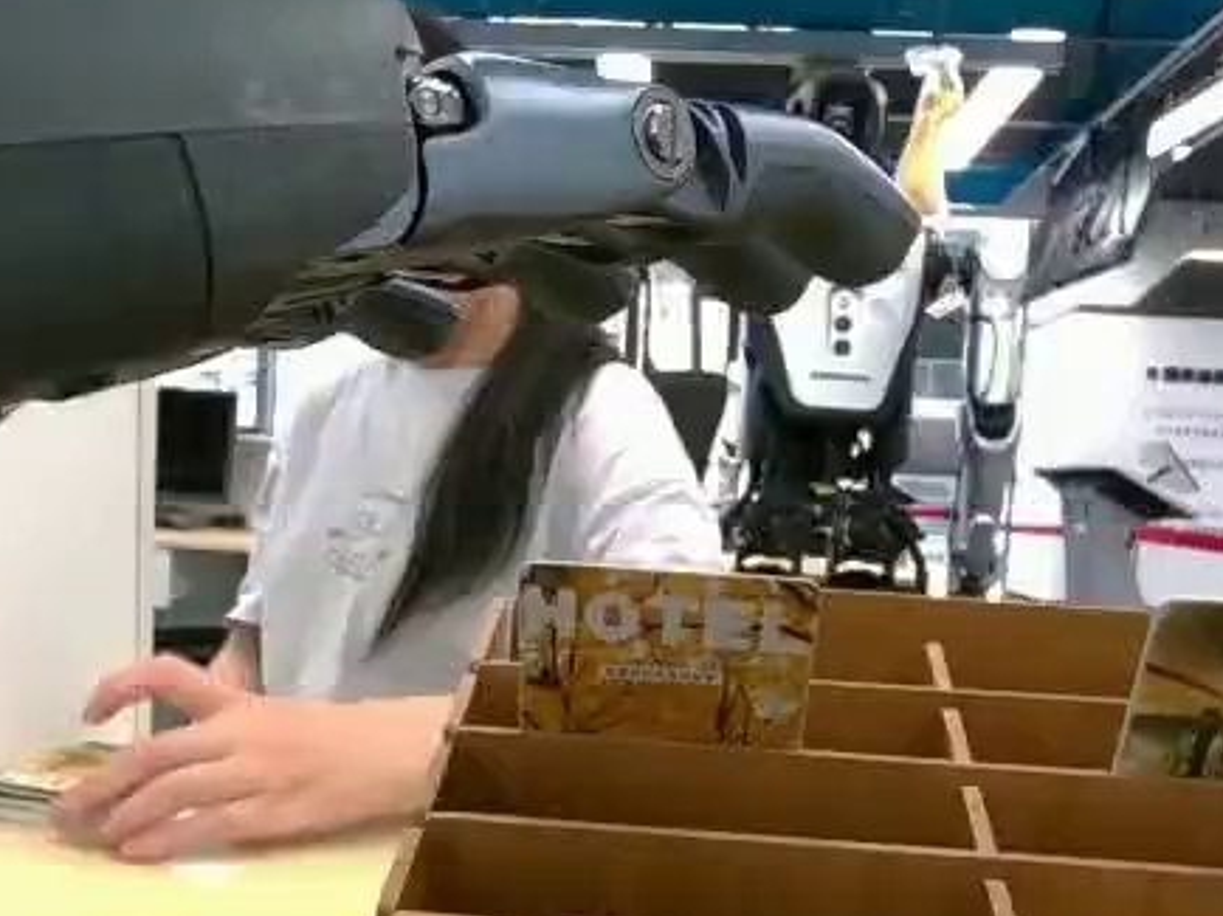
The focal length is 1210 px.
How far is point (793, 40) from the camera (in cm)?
347.2
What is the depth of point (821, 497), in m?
2.06
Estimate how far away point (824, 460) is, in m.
2.03
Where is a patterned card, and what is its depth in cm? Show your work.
Pixel: (660, 652)
Opposite edges: (517, 647), (812, 664)
Size in the image = sqrt((812 - 517)**2 + (664 - 647)**2) = 295 px
Physical size ~ 5.4 cm
Depth = focal length * physical size / size in the image = 1210 * 5.4 / 295 = 22.1 cm
